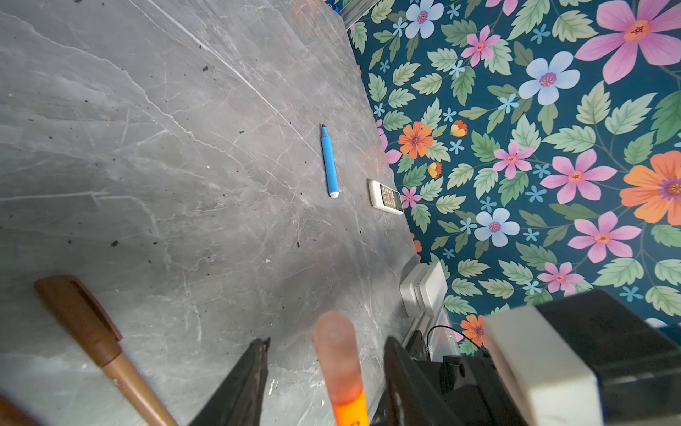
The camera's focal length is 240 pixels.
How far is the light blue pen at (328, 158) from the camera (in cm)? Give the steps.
Actual span ≈ 12.3 cm
Opposite edges: (323, 124), (334, 197)
Apparent span = √((334 − 323)² + (197 − 124)²) = 74 px
Distance = focal length × actual span ÷ apparent span = 240 × 12.3 ÷ 74 = 39.9 cm
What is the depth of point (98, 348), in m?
0.142
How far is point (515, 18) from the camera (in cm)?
48.3
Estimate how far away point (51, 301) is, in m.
0.134
